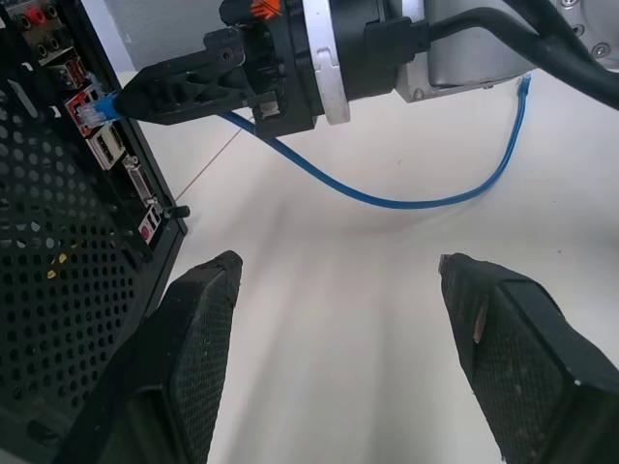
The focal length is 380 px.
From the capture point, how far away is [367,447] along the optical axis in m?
0.17

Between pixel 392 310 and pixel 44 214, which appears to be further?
pixel 392 310

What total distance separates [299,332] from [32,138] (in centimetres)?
16.2

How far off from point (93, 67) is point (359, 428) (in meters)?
0.23

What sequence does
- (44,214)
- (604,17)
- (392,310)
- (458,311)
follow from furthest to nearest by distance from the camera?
1. (392,310)
2. (44,214)
3. (604,17)
4. (458,311)

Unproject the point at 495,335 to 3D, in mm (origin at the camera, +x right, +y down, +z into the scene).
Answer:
(36, 20, 73)

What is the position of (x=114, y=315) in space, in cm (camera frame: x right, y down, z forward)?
(-10.7, 4.5, 20.9)

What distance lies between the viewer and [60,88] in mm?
184

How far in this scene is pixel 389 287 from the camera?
234mm

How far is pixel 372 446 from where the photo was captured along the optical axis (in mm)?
171

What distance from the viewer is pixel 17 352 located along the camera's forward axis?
0.15 meters

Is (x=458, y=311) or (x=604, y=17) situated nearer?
(x=458, y=311)

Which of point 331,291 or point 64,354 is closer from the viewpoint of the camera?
point 64,354

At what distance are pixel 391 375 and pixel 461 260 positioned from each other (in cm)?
11.9

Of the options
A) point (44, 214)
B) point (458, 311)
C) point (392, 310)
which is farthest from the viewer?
point (392, 310)

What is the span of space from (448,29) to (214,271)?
0.12 metres

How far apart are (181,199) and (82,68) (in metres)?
0.15

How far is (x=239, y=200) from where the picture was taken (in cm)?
32.5

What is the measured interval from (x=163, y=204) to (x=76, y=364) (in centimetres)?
13.1

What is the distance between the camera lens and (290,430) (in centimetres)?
18.1

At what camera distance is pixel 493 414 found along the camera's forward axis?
75mm

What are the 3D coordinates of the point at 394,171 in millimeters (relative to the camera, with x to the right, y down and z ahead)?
(70, -52, 316)

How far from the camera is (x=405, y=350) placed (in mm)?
202
